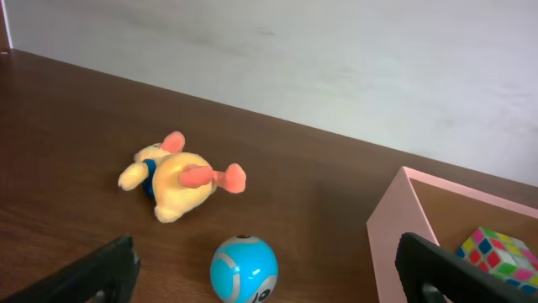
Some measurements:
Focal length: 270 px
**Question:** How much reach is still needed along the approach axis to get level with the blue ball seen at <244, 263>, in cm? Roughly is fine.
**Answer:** About 8 cm

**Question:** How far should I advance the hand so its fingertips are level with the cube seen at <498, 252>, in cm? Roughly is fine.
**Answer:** About 16 cm

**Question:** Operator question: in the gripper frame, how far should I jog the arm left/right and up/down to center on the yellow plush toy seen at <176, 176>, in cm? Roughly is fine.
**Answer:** Left by 9 cm, then down by 7 cm

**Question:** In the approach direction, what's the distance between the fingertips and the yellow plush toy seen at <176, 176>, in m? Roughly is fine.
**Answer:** About 0.17 m

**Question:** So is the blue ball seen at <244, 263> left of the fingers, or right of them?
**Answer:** Left

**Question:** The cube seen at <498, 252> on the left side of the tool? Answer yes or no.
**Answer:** No

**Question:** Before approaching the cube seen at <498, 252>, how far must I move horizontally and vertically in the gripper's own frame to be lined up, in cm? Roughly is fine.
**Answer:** Right by 26 cm, then down by 17 cm

